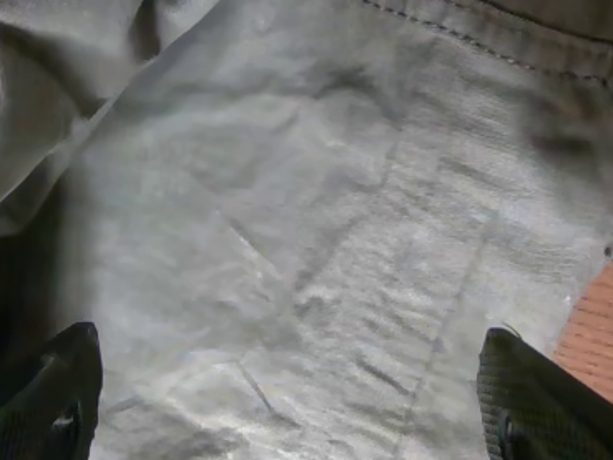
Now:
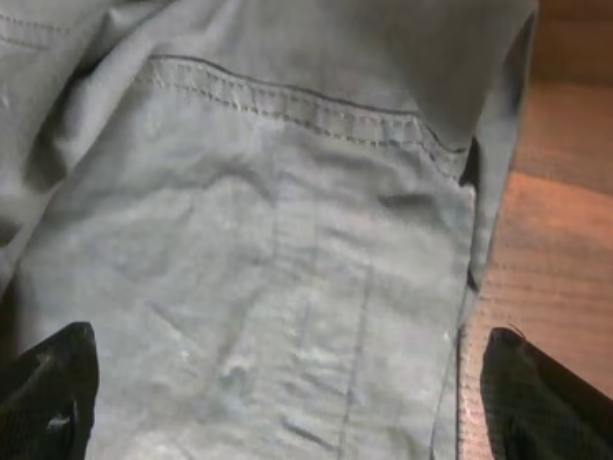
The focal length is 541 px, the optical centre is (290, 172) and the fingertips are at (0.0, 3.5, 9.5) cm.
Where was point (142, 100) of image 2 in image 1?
out of view
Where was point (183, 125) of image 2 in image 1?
[303, 21]
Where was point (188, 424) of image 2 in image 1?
[253, 347]
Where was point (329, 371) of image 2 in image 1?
[420, 315]
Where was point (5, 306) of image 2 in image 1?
[53, 199]
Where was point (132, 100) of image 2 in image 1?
out of view
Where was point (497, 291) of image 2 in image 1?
out of view
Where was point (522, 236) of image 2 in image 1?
out of view
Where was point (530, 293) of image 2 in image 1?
out of view
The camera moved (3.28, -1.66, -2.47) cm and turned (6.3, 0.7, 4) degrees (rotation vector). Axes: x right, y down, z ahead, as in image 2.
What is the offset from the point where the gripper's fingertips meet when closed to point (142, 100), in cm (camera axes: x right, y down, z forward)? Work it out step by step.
In image 1: out of view, so can't triangulate
Depth by eye: about 16.7 cm
Right of the camera = (x - centre x) * depth / focal length = (142 - 290) * 16.7 / 541 = -4.6 cm
Down from the camera = (y - centre y) * depth / focal length = (100 - 172) * 16.7 / 541 = -2.2 cm
Offset = (right, down, depth) - fingertips = (-4.6, -2.2, 16.7) - (0.0, 3.5, 9.5) = (-4.6, -5.7, 7.2) cm
Between the fingers? no
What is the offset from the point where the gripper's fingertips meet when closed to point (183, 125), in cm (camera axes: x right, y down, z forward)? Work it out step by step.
In image 1: (303, 21)
Lens distortion: small
Corrected for the turn = (303, 21) rotated by (-6.3, -0.7, -4) degrees = (288, 83)
Parallax in x = 288 - 183 = 105 px
Pixels from centre = 288 - 290 = -2 px
Depth = (focal length * move right - pixels from centre * move ahead) / parallax = (541 * 3.28 - (-2) * (-2.47)) / 105 = (1774.48 - 4.94) / 105 = 1769.54 / 105 = 16.9 cm
Right of the camera = (x - centre x) * depth / focal length = (183 - 290) * 16.9 / 541 = -3.3 cm
Down from the camera = (y - centre y) * depth / focal length = (125 - 172) * 16.9 / 541 = -1.5 cm
Offset = (right, down, depth) - fingertips = (-3.3, -1.5, 16.9) - (0.0, 3.5, 9.5) = (-3.3, -5.0, 7.4) cm
Between the fingers? no
